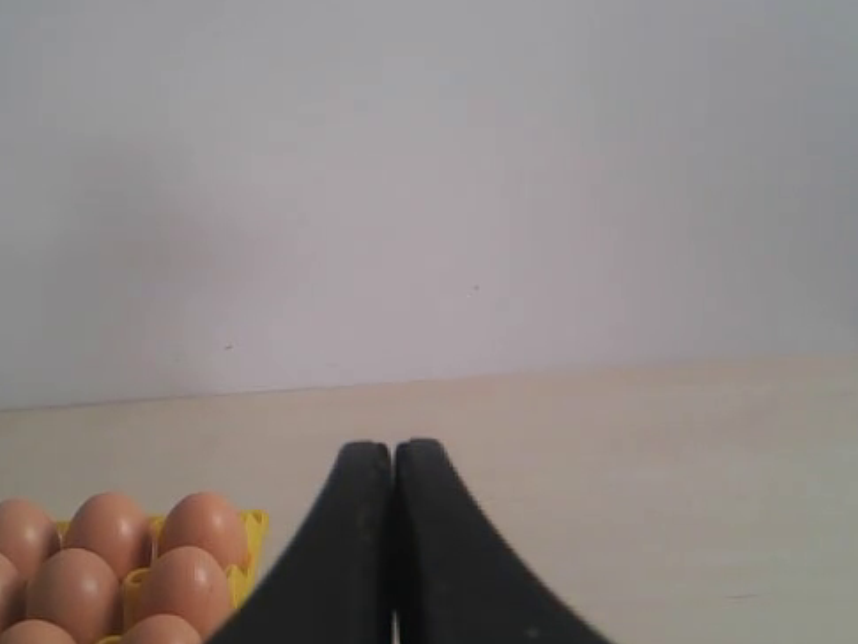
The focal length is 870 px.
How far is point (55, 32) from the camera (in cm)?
63.0
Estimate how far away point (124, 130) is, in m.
0.655
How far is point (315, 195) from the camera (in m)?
0.677
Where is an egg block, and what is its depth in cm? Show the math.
Position in the image: (73, 590)
Edges: (38, 571), (117, 621)
Span in the image = √((117 - 38)² + (621 - 571)²) = 93 px
Actual span ≈ 4.2 cm
Distance = focal length × actual span / span in the image = 870 × 4.2 / 93 = 39.3 cm
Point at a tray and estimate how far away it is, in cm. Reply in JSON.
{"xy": [250, 533], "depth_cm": 46.2}
